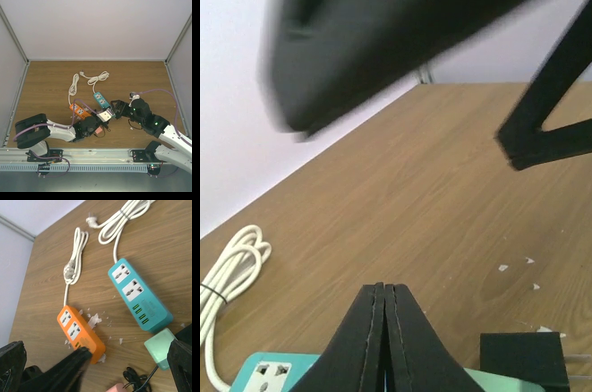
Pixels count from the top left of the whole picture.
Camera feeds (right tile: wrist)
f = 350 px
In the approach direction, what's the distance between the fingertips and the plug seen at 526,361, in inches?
2.5in ahead.
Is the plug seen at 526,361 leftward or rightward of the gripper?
That's right.
